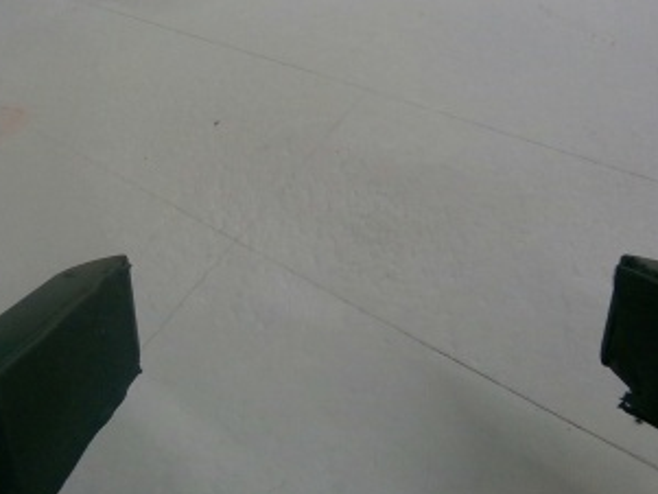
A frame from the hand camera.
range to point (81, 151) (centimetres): 21.7
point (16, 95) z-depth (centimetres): 24.9
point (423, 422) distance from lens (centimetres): 13.5
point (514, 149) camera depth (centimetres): 18.4
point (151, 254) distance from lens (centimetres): 18.0
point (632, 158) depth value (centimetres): 17.5
